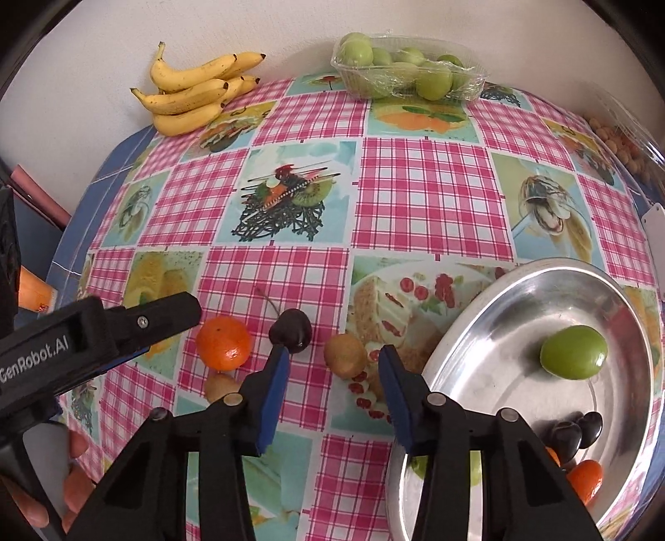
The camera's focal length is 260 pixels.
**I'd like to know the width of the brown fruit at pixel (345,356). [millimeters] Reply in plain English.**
From the image, the width of the brown fruit at pixel (345,356) is estimated at 22 millimetres.

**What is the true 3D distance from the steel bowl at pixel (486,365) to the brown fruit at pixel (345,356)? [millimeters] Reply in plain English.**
The distance from the steel bowl at pixel (486,365) to the brown fruit at pixel (345,356) is 90 millimetres.

